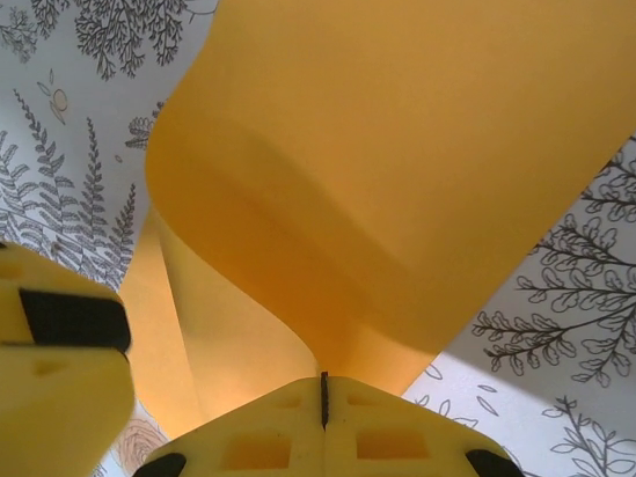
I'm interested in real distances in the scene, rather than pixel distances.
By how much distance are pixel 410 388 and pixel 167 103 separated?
103mm

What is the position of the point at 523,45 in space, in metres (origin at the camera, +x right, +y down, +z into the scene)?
(0.039, -0.036, 0.083)

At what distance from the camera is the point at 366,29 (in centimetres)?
9.7

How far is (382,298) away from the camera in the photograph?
110 millimetres

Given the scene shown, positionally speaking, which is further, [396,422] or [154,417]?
[154,417]

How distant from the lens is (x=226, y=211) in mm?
128

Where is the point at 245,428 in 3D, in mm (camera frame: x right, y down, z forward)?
(-11, 30, 71)

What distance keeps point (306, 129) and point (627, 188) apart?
0.223 feet

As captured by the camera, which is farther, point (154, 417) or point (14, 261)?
point (154, 417)

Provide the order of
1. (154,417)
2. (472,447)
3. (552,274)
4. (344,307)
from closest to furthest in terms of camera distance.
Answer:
(472,447), (552,274), (344,307), (154,417)

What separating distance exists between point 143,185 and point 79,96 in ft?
0.13

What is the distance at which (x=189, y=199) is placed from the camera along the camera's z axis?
13.5cm

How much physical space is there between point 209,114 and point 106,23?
1.90 inches

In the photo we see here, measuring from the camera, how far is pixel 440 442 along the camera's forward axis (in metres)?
0.07

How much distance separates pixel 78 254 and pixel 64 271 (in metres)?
0.07

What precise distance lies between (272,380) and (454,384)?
48 mm

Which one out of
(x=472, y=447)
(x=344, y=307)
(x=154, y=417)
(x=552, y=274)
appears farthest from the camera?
(x=154, y=417)

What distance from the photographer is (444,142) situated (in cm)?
9.5

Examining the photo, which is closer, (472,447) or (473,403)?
(472,447)

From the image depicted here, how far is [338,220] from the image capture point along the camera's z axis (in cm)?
11.1

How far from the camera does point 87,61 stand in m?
0.14

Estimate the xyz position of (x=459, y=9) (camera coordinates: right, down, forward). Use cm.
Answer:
(2.8, -4.5, 8.7)

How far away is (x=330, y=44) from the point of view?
0.334 feet
